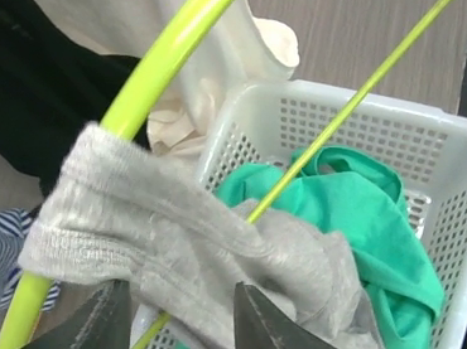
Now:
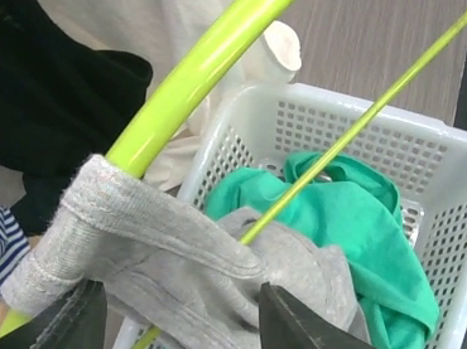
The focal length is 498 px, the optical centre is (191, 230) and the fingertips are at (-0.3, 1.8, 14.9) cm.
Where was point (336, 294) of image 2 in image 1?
[340, 278]
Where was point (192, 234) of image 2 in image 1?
[184, 199]
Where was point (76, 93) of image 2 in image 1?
[84, 96]
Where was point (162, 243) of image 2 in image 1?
[154, 206]
